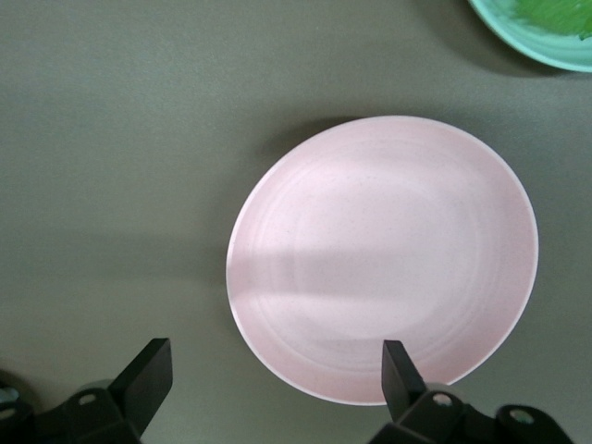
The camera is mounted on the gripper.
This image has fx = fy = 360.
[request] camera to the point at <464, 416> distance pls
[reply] Along the camera's viewing axis, the point at <464, 416> is 10.0 centimetres out.
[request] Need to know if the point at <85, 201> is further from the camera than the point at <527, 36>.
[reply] Yes
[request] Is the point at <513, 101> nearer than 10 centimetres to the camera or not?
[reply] No
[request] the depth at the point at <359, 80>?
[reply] The point at <359, 80> is at a depth of 21.9 centimetres.
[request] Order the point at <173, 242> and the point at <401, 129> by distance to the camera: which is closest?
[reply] Checking the point at <173, 242> against the point at <401, 129>, the one with less depth is the point at <401, 129>.
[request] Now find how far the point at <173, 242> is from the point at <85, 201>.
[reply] distance from the point at <85, 201> to the point at <173, 242> is roughly 6.3 centimetres
